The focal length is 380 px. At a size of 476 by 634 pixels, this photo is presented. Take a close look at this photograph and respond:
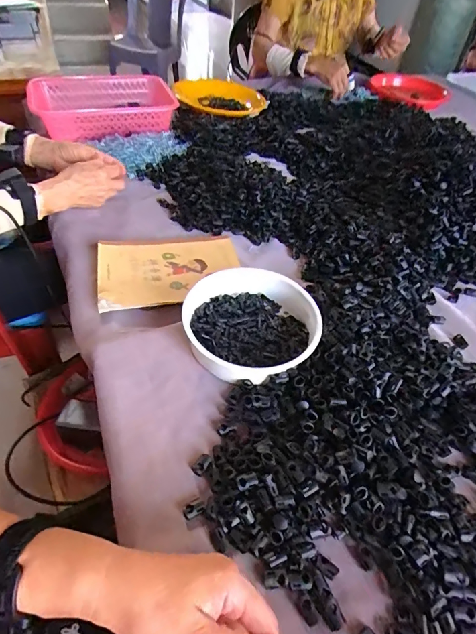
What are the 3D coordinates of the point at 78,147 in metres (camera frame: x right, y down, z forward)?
(-0.287, -0.306, 0.694)

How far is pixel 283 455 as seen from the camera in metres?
0.370

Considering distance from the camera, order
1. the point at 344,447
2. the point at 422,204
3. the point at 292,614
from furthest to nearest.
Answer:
the point at 422,204 > the point at 344,447 > the point at 292,614

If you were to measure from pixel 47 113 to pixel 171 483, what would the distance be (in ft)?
2.501

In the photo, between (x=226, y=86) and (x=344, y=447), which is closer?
(x=344, y=447)

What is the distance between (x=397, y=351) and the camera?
464 mm

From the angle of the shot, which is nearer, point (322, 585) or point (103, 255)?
point (322, 585)

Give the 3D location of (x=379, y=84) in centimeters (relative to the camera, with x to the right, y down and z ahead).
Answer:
(46.0, -75.4, 124.9)

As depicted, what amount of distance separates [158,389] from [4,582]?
0.206 m

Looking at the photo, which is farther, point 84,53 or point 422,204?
point 84,53

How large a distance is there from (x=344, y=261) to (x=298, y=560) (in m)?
0.411

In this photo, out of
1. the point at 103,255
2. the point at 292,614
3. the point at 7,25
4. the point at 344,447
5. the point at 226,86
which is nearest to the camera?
the point at 292,614

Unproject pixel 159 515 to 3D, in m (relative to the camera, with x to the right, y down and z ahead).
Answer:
(-0.070, 0.177, 0.345)

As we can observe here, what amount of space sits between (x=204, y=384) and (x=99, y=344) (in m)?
0.134

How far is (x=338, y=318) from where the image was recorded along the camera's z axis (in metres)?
0.480

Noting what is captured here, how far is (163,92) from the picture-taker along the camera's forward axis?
90.9cm

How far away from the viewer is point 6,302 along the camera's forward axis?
67.6 cm

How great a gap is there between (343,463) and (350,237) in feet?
1.228

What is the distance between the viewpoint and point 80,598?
24.4 cm

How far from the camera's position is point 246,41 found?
46.92 inches

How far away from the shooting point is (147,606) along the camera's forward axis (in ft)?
0.785

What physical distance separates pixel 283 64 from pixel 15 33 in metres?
0.853

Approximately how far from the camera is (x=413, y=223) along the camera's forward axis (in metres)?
0.623
